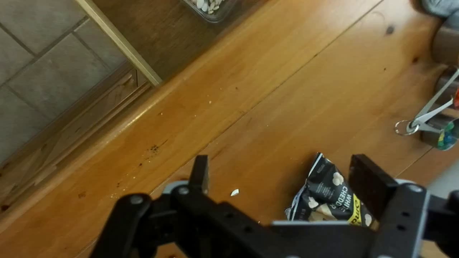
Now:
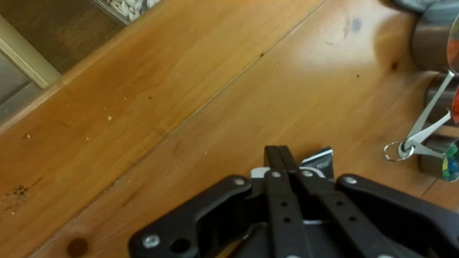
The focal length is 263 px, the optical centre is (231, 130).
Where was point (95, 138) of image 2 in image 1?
[200, 115]
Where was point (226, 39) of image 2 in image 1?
[291, 44]
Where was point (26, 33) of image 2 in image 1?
[106, 9]
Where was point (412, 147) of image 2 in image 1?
[417, 125]
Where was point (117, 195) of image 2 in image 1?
[209, 152]
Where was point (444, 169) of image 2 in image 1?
[439, 140]
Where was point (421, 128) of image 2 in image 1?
[427, 111]
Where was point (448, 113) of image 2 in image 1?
[451, 100]
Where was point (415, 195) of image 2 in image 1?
[413, 159]
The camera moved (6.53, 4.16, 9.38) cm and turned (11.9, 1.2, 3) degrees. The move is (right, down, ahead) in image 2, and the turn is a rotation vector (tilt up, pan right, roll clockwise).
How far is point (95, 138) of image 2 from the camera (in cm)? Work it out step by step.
Match in image 1: (200, 115)
Lens distortion: small
Corrected for the turn = (200, 115) rotated by (-11.9, -1.2, -3) degrees = (195, 172)
Shift in x = 195 - 95 = 100 px
Pixels from centre = 195 - 231 = -36 px
Depth = (focal length * move right - pixels from centre * move ahead) / shift = (263 * 6.53 - (-36) * 9.38) / 100 = (1717.39 - (-337.68)) / 100 = 2055.07 / 100 = 20.6 cm
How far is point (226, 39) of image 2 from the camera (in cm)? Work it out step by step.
Match in image 1: (291, 44)
Lens distortion: small
Corrected for the turn = (291, 44) rotated by (-11.9, -1.2, -3) degrees = (280, 99)
Shift in y = 99 - 39 = 60 px
Pixels from centre = 99 - 130 = -31 px
Depth = (focal length * move down - pixels from centre * move ahead) / shift = (263 * 4.16 - (-31) * 9.38) / 60 = (1094.08 - (-290.78)) / 60 = 1384.86 / 60 = 23.1 cm
